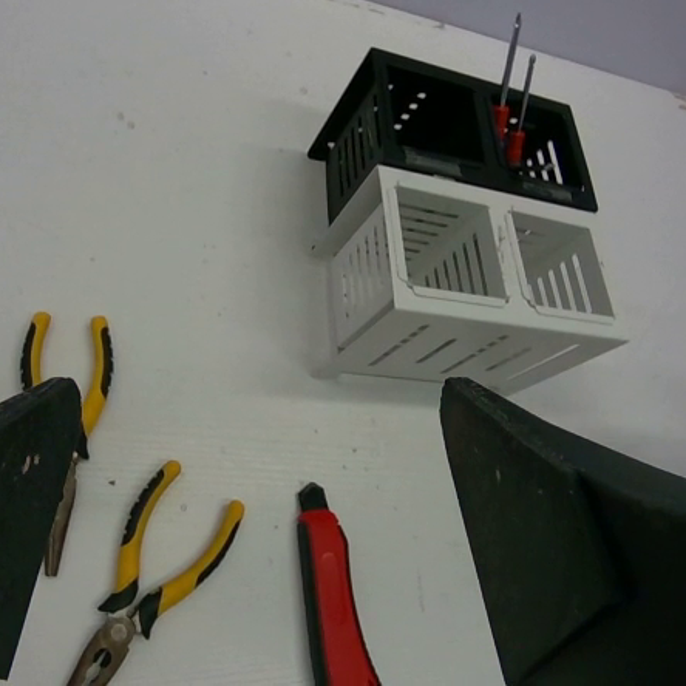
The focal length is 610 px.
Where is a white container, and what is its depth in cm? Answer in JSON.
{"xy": [424, 246], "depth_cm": 45.7}
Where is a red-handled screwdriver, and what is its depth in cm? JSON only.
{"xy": [516, 141], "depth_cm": 47.8}
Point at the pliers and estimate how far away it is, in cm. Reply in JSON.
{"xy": [104, 654], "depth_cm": 34.5}
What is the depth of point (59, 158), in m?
0.465
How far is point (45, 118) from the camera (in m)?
0.474
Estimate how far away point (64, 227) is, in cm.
44.3
